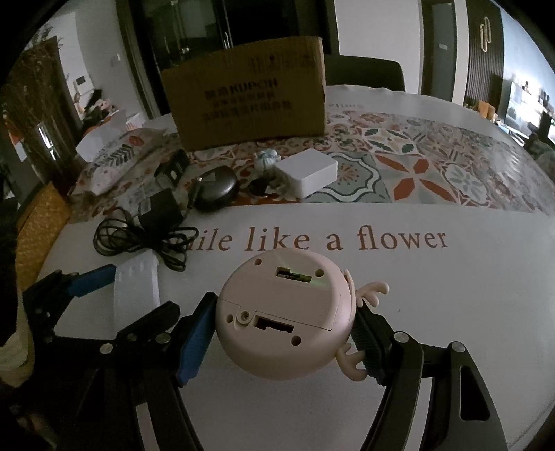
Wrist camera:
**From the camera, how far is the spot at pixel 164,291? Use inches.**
Somewhere near 6.2 inches.

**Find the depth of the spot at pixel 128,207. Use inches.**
It's 9.8 inches away.

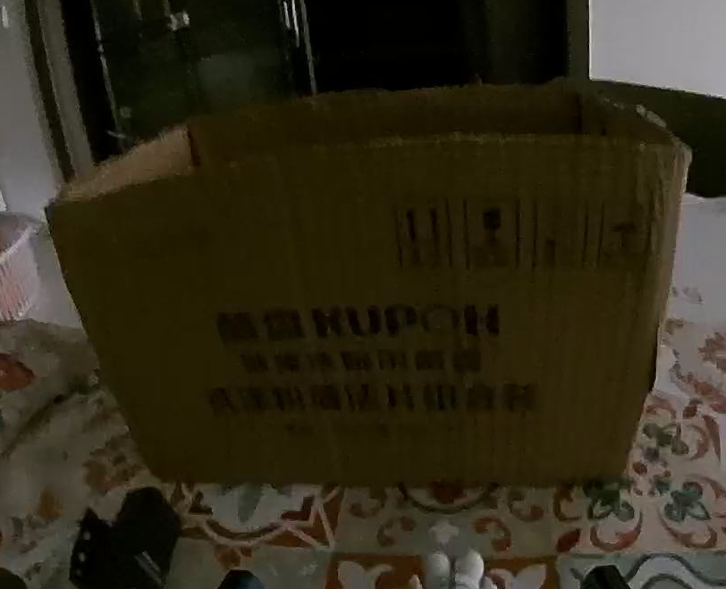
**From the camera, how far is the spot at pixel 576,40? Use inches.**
Somewhere near 46.8 inches.

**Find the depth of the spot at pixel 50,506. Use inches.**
It's 10.0 inches away.

